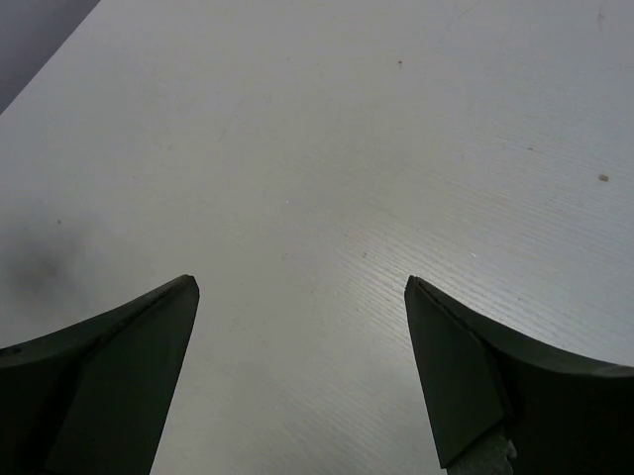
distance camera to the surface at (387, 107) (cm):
36.4
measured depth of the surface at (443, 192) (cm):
31.7
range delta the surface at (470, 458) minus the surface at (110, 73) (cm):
-42.6
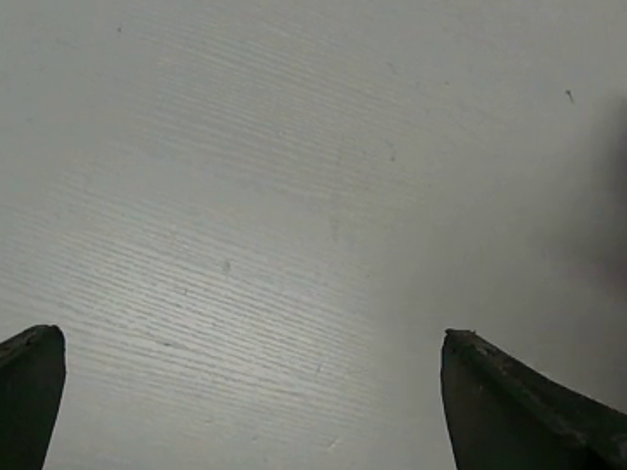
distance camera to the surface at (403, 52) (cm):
42.6
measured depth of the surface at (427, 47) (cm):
43.3
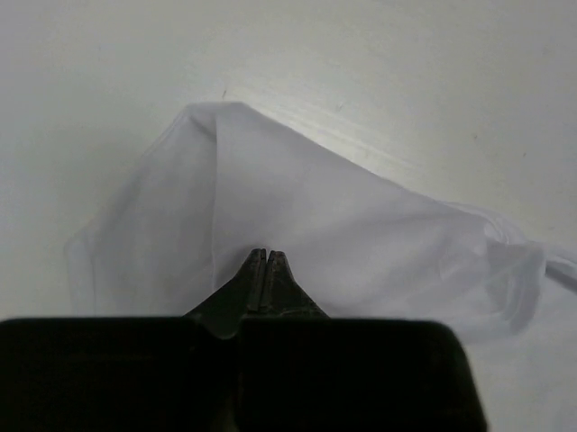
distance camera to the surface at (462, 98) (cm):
22.3
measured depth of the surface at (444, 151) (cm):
22.6
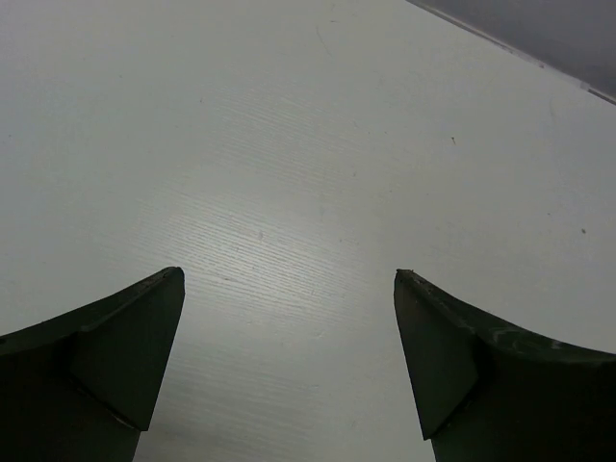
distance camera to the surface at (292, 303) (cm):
34.5
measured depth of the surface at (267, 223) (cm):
35.7
